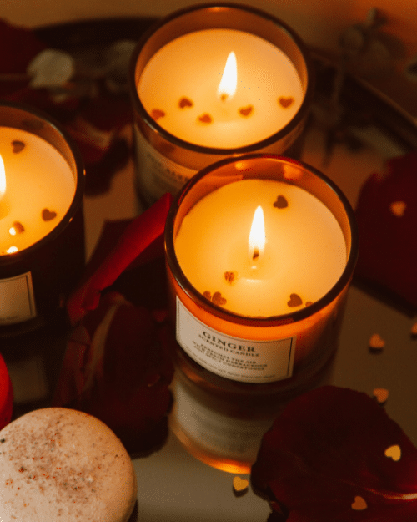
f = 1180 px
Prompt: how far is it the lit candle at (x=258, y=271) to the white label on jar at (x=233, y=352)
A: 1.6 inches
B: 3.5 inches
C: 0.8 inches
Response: A

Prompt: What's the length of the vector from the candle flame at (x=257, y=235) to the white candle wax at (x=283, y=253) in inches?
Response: 0.6 inches

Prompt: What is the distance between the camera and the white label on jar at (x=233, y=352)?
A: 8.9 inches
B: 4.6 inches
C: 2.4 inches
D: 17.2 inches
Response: D

